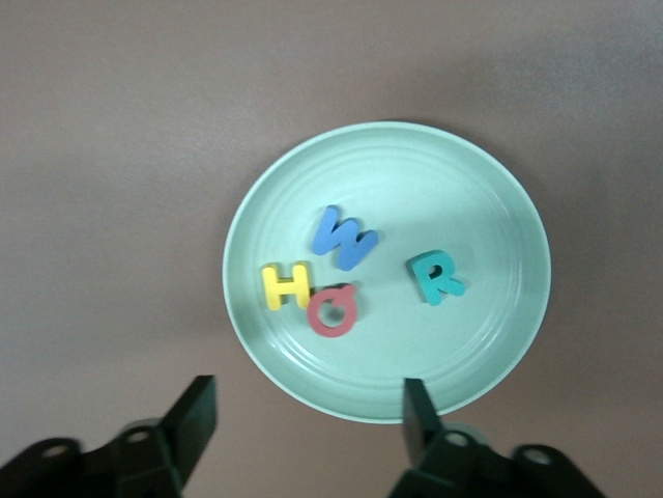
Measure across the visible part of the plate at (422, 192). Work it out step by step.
Actual size ~ 20.0 cm
Opposite edges: (227, 305), (546, 238)
Size in the image = sqrt((546 - 227)**2 + (305 - 238)**2) = 326 px
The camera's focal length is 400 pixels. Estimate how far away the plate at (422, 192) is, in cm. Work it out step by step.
Distance = focal length * actual size / size in the image = 400 * 20.0 / 326 = 24.5 cm
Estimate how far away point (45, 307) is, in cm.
30.9
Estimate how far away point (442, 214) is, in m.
0.250
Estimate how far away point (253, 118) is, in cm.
25.1
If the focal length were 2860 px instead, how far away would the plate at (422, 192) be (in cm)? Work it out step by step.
Distance = focal length * actual size / size in the image = 2860 * 20.0 / 326 = 175.5 cm
